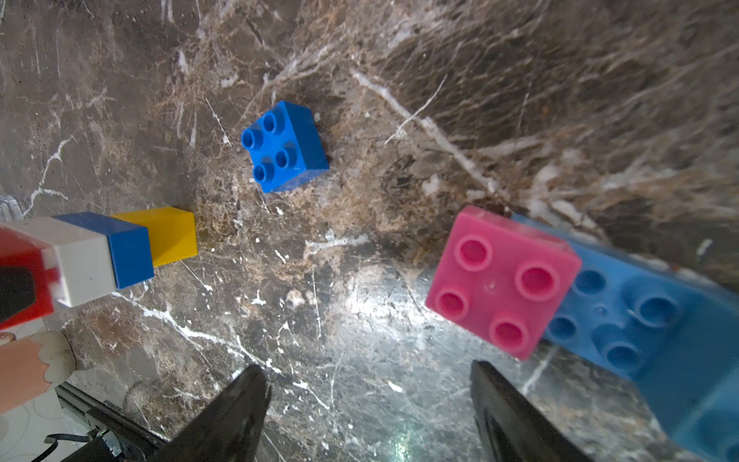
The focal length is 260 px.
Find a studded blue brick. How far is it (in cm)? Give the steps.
Pixel: (281, 140)
Edges: (251, 158), (318, 134)
Span in pixels = √((318 − 251)² + (158 − 134)²) = 71 px
True span ≈ 3.6 cm
Distance = focal length × true span ÷ span in pixels = 260 × 3.6 ÷ 71 = 13.2 cm
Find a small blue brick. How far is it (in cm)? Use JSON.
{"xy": [127, 235], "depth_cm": 15.3}
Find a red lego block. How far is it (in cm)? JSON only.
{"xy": [506, 272], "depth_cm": 7.1}
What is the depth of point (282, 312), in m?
0.17
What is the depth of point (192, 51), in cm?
16.6
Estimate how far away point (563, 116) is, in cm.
9.0
